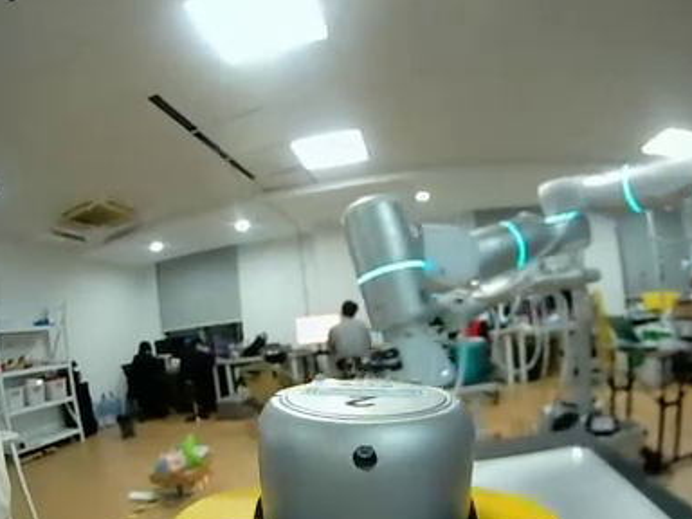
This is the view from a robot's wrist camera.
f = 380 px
Input: The surface at (209,218) is how far from the camera, in metres? Round it.
Output: ~4.5 metres.
Input: The surface at (65,227) is how far from the camera, in metres? Round it.
Output: ~3.7 metres.
Input: The surface at (132,157) is how far from the camera, in metres? Round it.
Output: ~2.8 metres.
Input: The surface at (96,260) is how far from the camera, in metres? Round it.
Output: ~4.7 metres.
Input: The surface at (590,76) is how far from the camera, in metres? Round it.
Output: ~2.2 metres.
Input: The surface at (236,440) is how far from the camera, in metres? Round it.
Output: ~3.4 metres.
